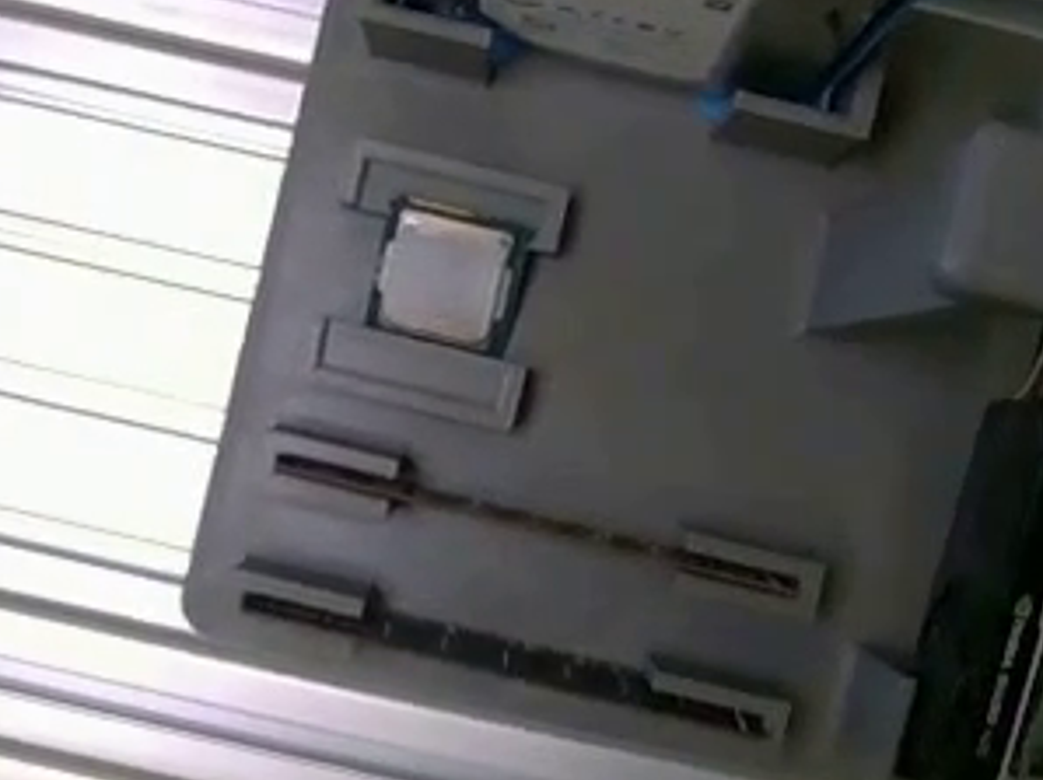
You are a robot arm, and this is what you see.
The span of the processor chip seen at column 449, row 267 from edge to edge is 3.4 cm.
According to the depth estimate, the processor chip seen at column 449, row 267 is 35.7 cm from the camera.
